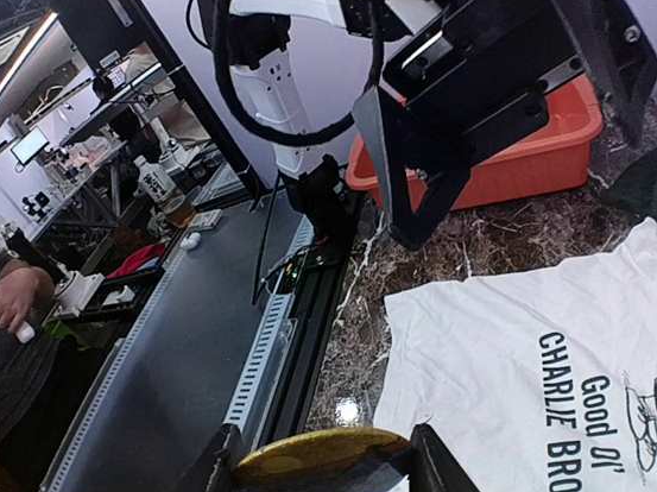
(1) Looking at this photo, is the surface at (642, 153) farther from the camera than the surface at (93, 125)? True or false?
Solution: false
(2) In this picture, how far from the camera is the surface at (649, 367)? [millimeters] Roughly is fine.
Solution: 286 mm
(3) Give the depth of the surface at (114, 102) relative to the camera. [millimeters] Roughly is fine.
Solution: 874 mm
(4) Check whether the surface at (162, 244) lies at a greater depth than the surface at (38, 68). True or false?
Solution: false
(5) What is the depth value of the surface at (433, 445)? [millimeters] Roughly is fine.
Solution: 81 mm
